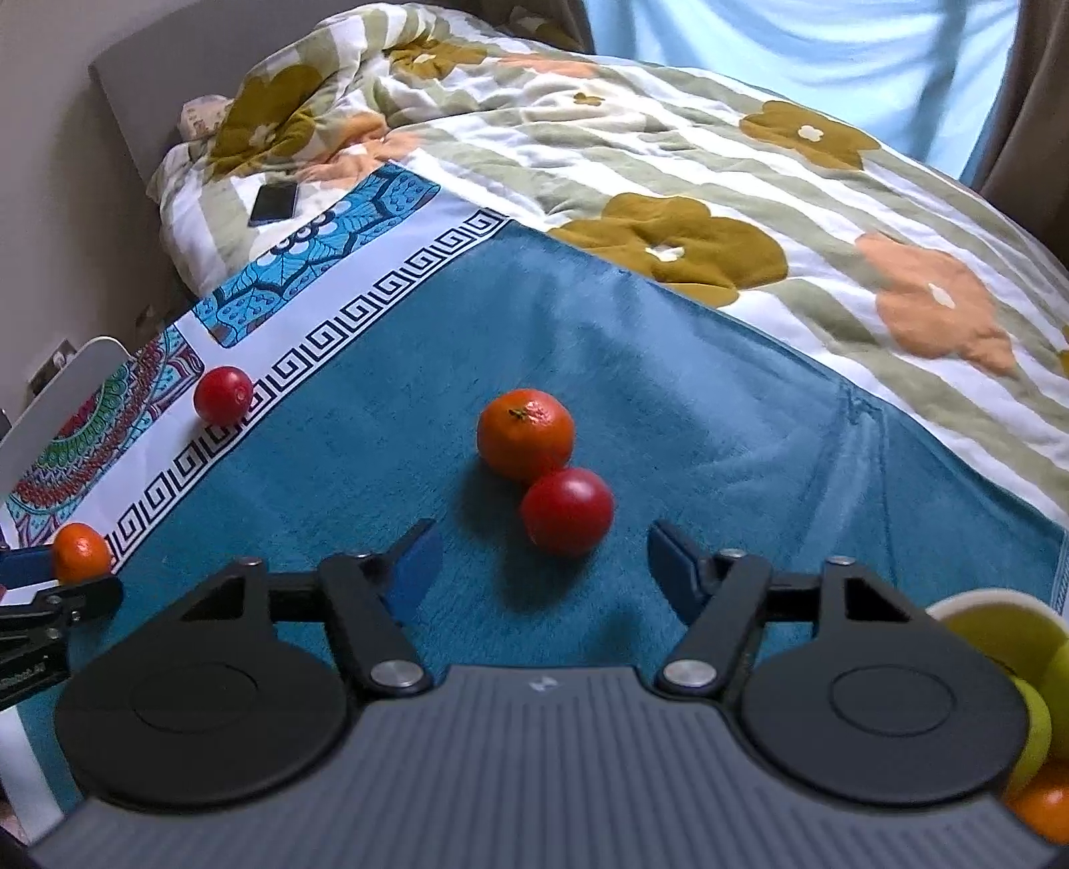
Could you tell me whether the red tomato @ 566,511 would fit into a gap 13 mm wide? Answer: no
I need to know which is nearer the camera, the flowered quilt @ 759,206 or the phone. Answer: the flowered quilt
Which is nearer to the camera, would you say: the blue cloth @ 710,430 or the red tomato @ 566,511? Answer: the red tomato
